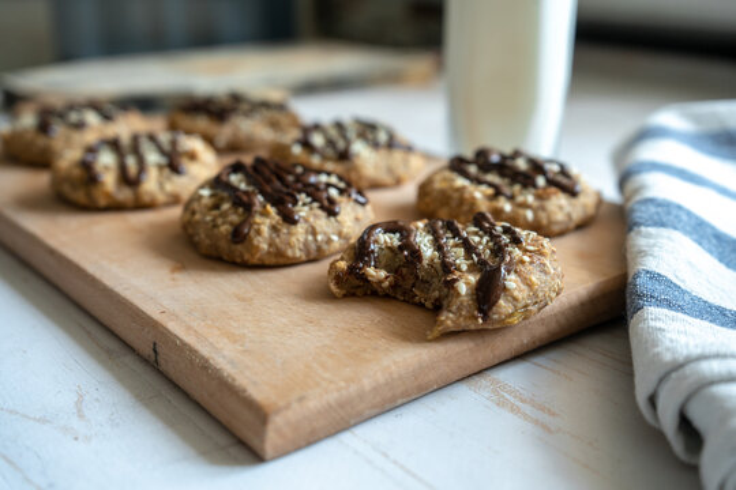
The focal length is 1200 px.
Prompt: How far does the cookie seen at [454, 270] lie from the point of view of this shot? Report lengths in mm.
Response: 353 mm

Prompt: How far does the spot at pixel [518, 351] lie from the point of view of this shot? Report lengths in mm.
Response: 351 mm

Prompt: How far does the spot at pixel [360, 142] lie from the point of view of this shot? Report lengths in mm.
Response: 481 mm

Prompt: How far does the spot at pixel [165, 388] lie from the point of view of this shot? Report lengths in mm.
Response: 338 mm

